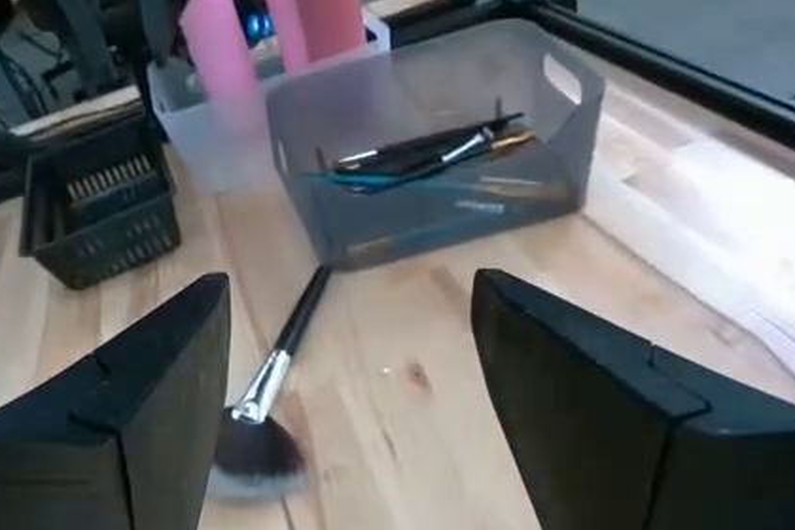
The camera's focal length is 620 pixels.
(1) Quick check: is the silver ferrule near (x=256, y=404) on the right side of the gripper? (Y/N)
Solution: N
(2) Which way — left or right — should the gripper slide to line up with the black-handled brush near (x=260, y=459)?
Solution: left
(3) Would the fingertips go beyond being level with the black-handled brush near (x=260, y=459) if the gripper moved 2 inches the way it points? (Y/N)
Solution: N
